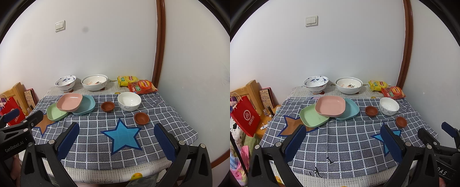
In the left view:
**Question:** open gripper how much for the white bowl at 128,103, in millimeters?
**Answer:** Around 120 mm across.

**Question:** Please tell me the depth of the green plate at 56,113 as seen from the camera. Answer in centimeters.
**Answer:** Maybe 41.9 cm.

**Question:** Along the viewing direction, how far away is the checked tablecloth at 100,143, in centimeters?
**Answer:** Depth: 30.4 cm.

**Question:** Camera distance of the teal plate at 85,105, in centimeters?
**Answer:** It's 48.3 cm away.

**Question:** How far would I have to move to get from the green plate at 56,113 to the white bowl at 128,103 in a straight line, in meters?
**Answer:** Roughly 0.426 m in a straight line.

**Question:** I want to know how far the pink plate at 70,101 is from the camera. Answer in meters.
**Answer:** 0.456 m.

